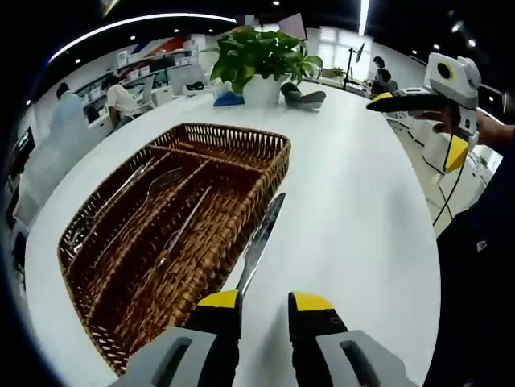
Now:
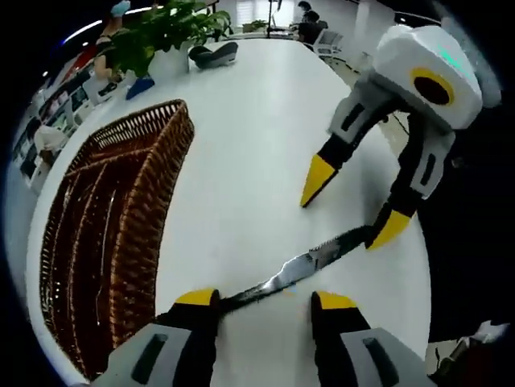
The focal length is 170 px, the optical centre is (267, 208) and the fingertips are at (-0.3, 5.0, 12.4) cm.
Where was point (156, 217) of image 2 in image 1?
[250, 228]
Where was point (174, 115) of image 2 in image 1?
[282, 150]
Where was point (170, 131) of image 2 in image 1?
[278, 162]
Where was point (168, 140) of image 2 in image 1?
[275, 170]
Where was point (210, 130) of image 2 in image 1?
[300, 173]
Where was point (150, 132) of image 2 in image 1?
[246, 151]
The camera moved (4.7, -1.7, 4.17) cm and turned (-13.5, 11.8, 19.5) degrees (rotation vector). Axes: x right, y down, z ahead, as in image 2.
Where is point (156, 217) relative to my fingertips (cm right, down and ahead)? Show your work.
Same point in image 1: (250, 228)
Lens distortion: too large to triangulate
Depth ≈ 13.1 cm
Right of the camera ≈ -10.0 cm
Down from the camera ≈ 0.8 cm
From the fingertips = (right, down, depth) − fingertips = (-10.0, 0.8, 13.1) − (-0.3, 5.0, 12.4) = (-9.7, -4.2, 0.7) cm
Between the fingers? no
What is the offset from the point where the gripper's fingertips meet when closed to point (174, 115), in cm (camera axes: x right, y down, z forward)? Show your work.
Same point in image 1: (282, 150)
Lens distortion: too large to triangulate
Depth ≈ 14.6 cm
Right of the camera ≈ -10.2 cm
Down from the camera ≈ -10.1 cm
From the fingertips = (right, down, depth) − fingertips = (-10.2, -10.1, 14.6) − (-0.3, 5.0, 12.4) = (-9.9, -15.1, 2.2) cm
Between the fingers? no
